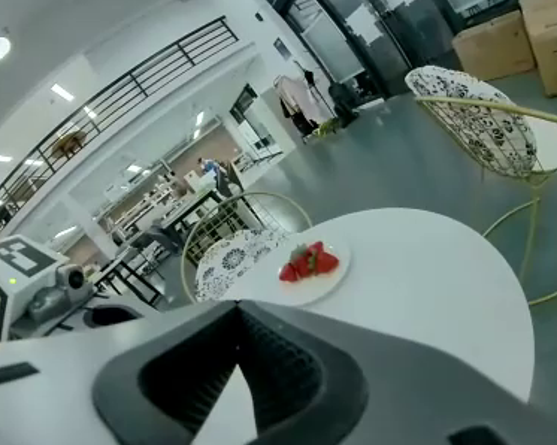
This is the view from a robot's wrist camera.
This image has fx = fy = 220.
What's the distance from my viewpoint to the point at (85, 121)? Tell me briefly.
Close to 3.33 m.

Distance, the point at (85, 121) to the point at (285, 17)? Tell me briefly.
Estimated: 4.64 m.

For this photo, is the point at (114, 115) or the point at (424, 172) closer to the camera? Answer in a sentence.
It's the point at (424, 172).

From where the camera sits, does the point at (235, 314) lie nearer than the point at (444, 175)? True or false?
true

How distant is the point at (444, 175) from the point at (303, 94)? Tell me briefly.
roughly 3.19 m

